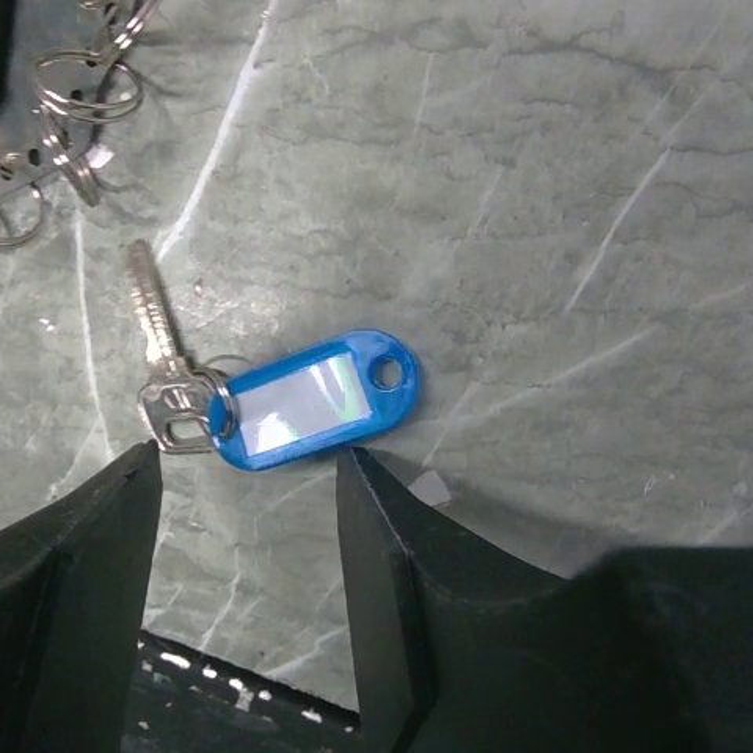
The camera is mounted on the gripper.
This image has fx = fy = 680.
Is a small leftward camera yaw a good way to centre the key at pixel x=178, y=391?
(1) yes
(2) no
1
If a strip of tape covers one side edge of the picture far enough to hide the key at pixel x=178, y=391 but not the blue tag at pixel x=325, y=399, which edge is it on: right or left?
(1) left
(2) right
1
